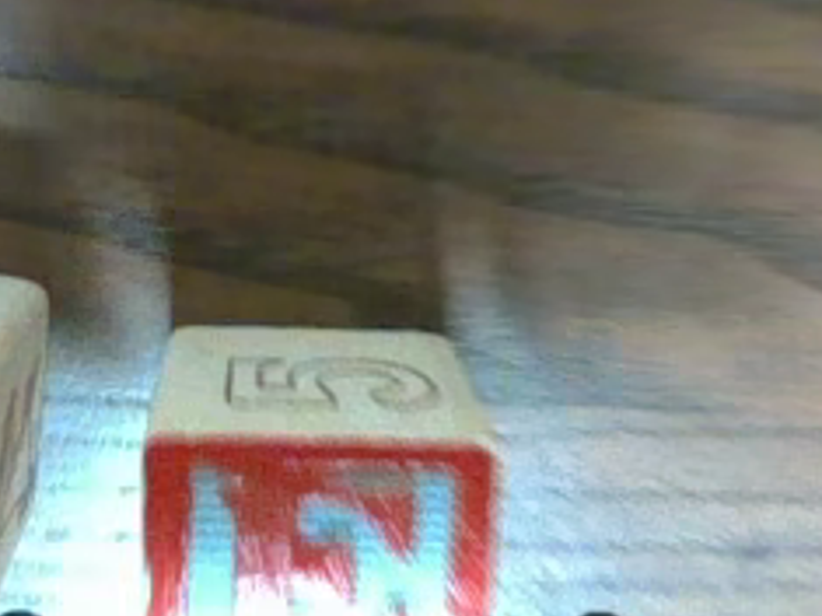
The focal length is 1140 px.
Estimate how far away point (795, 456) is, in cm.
12.9
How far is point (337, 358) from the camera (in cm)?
11.3
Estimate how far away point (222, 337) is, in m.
0.12
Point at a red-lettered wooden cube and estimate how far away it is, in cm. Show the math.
Position in the image: (323, 446)
Edges: (145, 513), (491, 532)
Span in the image = √((491 - 145)² + (532 - 513)²) = 347 px
True span ≈ 2.9 cm
Depth = focal length × true span / span in the image = 1140 × 2.9 / 347 = 9.5 cm
